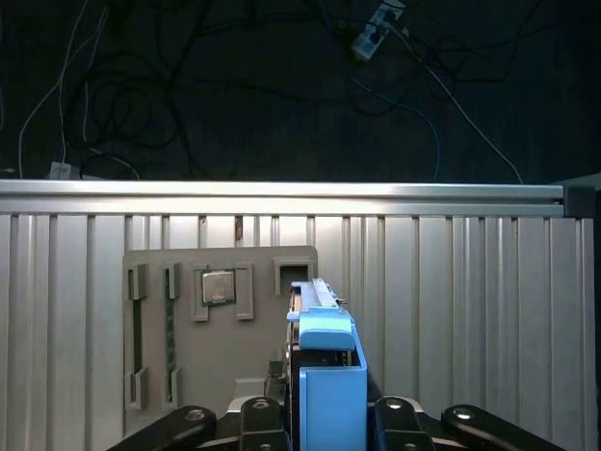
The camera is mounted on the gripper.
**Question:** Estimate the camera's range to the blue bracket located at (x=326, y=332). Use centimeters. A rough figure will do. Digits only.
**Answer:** 12

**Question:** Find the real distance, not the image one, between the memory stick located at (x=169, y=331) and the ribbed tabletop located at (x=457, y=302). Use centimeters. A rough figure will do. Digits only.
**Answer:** 32

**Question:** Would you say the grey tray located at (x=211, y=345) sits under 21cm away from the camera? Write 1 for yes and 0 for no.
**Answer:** 0

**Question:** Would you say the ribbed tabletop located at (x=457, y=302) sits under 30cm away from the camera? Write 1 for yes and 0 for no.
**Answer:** 0

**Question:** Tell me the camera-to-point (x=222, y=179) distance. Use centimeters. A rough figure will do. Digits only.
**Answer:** 125

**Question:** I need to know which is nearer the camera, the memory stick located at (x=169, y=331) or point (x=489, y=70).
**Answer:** memory stick located at (x=169, y=331)

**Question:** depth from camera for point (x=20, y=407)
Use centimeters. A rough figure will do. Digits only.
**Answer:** 40

